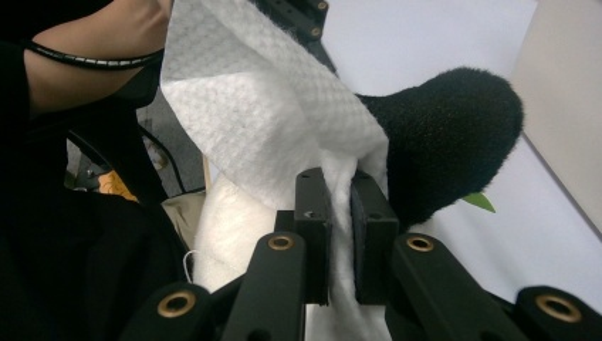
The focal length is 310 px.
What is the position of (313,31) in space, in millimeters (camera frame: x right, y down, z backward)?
(9, -107, -238)

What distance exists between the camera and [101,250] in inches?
13.93

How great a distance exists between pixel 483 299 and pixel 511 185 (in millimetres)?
294

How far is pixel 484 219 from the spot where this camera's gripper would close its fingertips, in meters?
0.230

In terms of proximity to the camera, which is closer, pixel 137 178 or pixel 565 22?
pixel 565 22

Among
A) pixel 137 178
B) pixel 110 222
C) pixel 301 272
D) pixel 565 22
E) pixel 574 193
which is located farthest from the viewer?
pixel 137 178

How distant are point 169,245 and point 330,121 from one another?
37.2cm

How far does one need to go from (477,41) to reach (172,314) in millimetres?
490

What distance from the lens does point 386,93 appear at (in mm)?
392

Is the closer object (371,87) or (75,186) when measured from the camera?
(371,87)

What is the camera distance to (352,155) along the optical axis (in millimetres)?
106

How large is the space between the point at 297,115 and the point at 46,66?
0.396m

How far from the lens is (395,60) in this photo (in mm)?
427

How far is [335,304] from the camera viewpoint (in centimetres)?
8.1

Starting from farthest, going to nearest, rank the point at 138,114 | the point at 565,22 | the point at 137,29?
1. the point at 138,114
2. the point at 137,29
3. the point at 565,22

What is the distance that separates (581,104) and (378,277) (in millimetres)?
263

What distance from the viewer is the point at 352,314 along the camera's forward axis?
0.259 ft

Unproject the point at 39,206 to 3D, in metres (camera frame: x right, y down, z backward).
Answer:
(-0.292, 0.040, -0.341)

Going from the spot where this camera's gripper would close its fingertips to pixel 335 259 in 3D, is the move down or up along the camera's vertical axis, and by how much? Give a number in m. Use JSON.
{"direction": "down", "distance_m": 0.018}

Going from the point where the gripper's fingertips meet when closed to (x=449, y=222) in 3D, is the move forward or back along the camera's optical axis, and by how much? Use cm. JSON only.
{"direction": "forward", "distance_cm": 16.8}

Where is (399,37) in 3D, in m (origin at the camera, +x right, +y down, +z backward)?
(0.146, -0.196, -0.454)

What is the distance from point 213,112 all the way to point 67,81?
36.8 cm

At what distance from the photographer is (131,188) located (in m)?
0.603

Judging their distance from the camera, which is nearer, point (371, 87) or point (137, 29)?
point (137, 29)

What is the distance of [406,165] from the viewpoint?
0.109 metres

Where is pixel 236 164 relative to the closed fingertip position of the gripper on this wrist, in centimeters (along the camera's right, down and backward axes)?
(-3.3, -0.9, -0.3)

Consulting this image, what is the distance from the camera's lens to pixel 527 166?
11.74 inches
